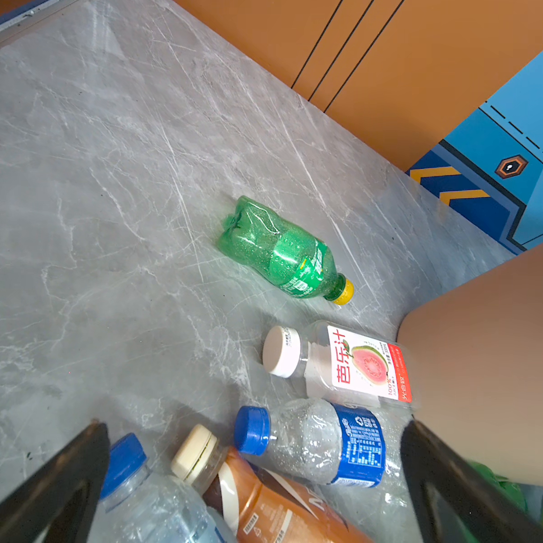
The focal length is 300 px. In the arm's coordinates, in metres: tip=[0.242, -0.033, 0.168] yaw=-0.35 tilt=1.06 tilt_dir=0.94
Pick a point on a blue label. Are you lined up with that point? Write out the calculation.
Blue label: at (362, 460)
Where the gripper would land if lowered straight down: (150, 452)
Gap right in the picture ≈ 0.146 m
Gap up in the picture ≈ -0.007 m
Picture right, in the arm's axes = (cos(yaw), sin(yaw)) = (cos(-0.35), sin(-0.35)) = (0.939, -0.343)
Picture up, in the arm's axes = (-sin(yaw), cos(yaw)) = (0.343, 0.939)
Move = gap right × picture right + gap up × picture up = 0.146 × (0.939, -0.343) + (-0.007) × (0.343, 0.939) = (0.135, -0.057) m
Target = tip + move = (0.242, -0.033) + (0.135, -0.057) = (0.377, -0.090) m
Distance to move = √(0.135² + (-0.057)²) = 0.147 m
Lined up (within 0.02 m)? 0.147 ≥ 0.02, so no
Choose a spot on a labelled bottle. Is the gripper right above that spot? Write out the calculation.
Labelled bottle: at (265, 242)
Where the gripper would land if lowered straight down: (150, 452)
Gap right in the picture ≈ 0.066 m
Gap up in the picture ≈ 0.155 m
Picture right, in the arm's axes = (cos(yaw), sin(yaw)) = (cos(-0.35), sin(-0.35)) = (0.939, -0.343)
Picture up, in the arm's axes = (-sin(yaw), cos(yaw)) = (0.343, 0.939)
Move = gap right × picture right + gap up × picture up = 0.066 × (0.939, -0.343) + 0.155 × (0.343, 0.939) = (0.115, 0.123) m
Target = tip + move = (0.242, -0.033) + (0.115, 0.123) = (0.357, 0.090) m
Distance to move = √(0.115² + 0.123²) = 0.168 m
Lined up (within 0.02 m)? 0.168 ≥ 0.02, so no
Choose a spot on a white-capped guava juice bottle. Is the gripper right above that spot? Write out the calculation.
White-capped guava juice bottle: at (350, 366)
Where the gripper would land if lowered straight down: (150, 452)
Gap right in the picture ≈ 0.153 m
Gap up in the picture ≈ 0.060 m
Picture right, in the arm's axes = (cos(yaw), sin(yaw)) = (cos(-0.35), sin(-0.35)) = (0.939, -0.343)
Picture up, in the arm's axes = (-sin(yaw), cos(yaw)) = (0.343, 0.939)
Move = gap right × picture right + gap up × picture up = 0.153 × (0.939, -0.343) + 0.060 × (0.343, 0.939) = (0.164, 0.004) m
Target = tip + move = (0.242, -0.033) + (0.164, 0.004) = (0.406, -0.029) m
Distance to move = √(0.164² + 0.004²) = 0.164 m
Lined up (within 0.02 m)? 0.164 ≥ 0.02, so no
